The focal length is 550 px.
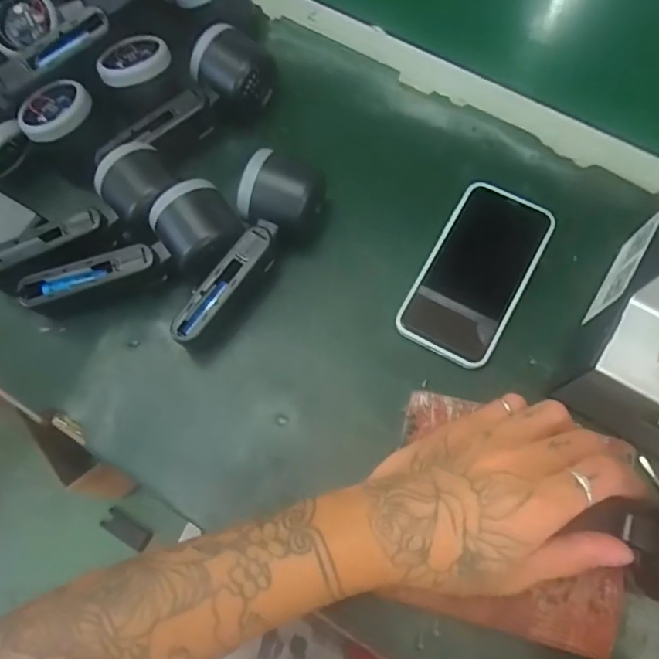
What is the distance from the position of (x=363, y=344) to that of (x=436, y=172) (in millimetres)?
162

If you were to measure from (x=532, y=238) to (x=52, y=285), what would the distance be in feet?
1.206

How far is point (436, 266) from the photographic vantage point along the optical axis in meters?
0.430

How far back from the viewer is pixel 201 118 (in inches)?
18.14

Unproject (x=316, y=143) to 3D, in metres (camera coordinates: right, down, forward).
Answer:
(-0.011, -0.159, 0.473)

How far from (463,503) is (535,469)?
1.71 inches

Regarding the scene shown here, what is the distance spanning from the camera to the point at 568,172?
457 millimetres

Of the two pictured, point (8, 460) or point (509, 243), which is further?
point (8, 460)

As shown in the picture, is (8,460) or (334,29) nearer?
(334,29)

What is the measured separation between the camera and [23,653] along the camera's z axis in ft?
0.893

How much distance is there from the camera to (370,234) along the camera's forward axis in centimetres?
44.0

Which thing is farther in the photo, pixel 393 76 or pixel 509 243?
pixel 393 76

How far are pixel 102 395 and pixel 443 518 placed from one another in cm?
25.8

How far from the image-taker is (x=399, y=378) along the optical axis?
0.409 m

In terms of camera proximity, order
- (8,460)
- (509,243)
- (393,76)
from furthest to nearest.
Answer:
1. (8,460)
2. (393,76)
3. (509,243)

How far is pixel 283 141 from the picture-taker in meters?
0.474

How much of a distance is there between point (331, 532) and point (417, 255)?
0.749 feet

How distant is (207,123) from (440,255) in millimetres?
225

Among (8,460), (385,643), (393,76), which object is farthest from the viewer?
(8,460)

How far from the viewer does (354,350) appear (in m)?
0.414

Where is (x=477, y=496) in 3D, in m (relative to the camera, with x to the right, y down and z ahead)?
(0.077, 0.087, 0.285)

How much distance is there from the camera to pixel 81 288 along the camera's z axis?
401 mm

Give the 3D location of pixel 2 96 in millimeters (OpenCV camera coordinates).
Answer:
(-259, -184, 433)
